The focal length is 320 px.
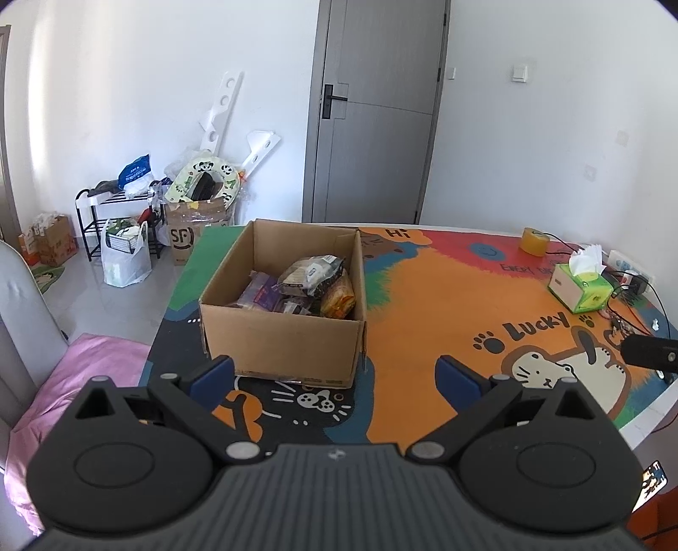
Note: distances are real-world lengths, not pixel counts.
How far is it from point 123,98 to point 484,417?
2.30 metres

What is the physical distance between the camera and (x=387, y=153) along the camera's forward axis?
1.98 m

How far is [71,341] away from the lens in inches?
45.92

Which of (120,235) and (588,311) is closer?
(588,311)

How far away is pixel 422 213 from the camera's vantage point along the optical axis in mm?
2196

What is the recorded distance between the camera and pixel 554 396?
0.243 feet

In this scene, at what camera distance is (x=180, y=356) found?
1.096 ft

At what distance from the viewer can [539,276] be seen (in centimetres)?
60.1

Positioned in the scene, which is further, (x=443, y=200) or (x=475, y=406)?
(x=443, y=200)

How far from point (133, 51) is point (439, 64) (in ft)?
6.60

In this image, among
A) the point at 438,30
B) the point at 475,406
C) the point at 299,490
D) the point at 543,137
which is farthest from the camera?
the point at 438,30

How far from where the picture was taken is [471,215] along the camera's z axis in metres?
1.61

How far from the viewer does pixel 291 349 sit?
0.28 m

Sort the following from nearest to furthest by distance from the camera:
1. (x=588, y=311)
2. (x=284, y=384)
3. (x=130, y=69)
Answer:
1. (x=284, y=384)
2. (x=588, y=311)
3. (x=130, y=69)

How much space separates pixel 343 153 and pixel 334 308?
71.87 inches

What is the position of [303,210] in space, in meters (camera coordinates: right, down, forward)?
(-0.221, -0.492, 2.095)

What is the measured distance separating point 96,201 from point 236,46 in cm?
131.3

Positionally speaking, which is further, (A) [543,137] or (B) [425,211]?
(B) [425,211]

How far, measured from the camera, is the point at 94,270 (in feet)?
5.55

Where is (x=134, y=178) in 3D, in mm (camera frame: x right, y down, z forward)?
(-1288, -670, 1637)

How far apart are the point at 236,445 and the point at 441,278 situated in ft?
1.74

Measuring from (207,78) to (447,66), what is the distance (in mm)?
1537

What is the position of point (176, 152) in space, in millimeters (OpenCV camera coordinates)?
(-1025, -837, 1710)
